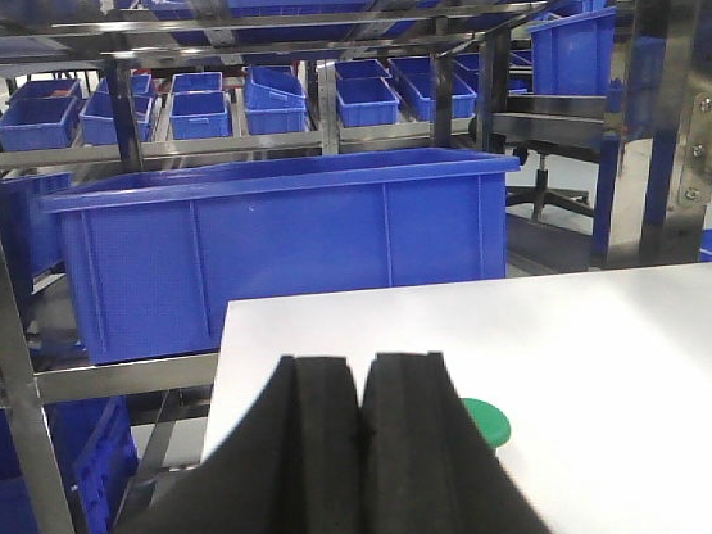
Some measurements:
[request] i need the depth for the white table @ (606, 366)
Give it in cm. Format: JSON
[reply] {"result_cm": 49.3}
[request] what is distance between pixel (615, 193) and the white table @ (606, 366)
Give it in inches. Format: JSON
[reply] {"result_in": 9.5}
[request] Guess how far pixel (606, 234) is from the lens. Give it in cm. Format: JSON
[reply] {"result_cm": 68.6}
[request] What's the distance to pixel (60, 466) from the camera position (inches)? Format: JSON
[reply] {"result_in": 27.1}
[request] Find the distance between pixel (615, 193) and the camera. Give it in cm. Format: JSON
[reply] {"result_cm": 66.2}
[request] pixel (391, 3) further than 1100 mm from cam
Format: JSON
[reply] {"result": false}
